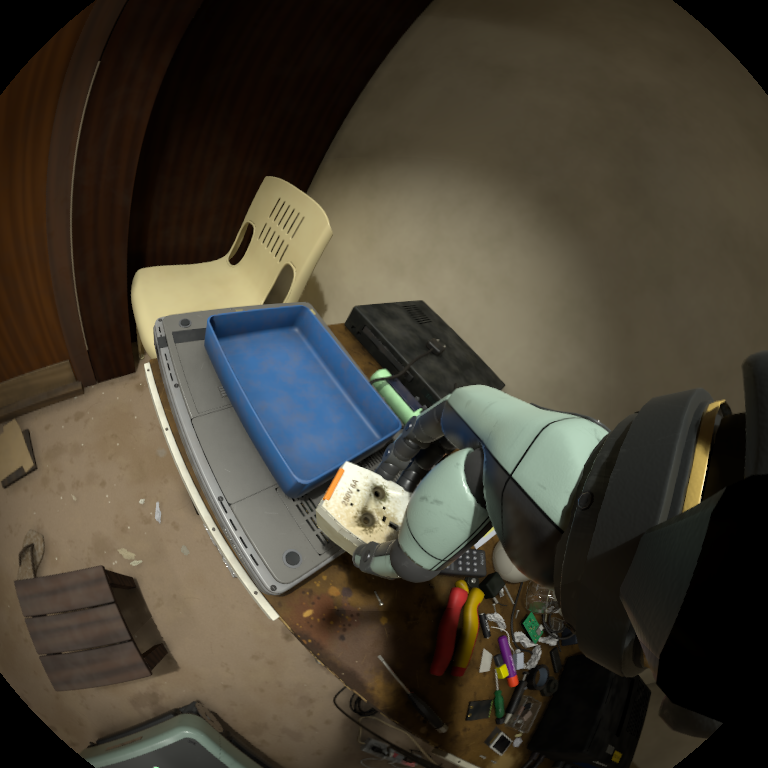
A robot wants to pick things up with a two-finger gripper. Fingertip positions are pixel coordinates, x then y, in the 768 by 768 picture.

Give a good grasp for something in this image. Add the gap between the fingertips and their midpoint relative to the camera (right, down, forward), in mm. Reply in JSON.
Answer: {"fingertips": [[217, 417], [255, 393]], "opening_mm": 52, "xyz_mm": [-150, 22, 268]}

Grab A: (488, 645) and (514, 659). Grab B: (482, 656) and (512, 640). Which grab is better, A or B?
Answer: B

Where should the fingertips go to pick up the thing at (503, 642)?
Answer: [[484, 661], [513, 646]]

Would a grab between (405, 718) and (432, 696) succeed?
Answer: Yes

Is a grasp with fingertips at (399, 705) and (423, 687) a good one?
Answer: Yes

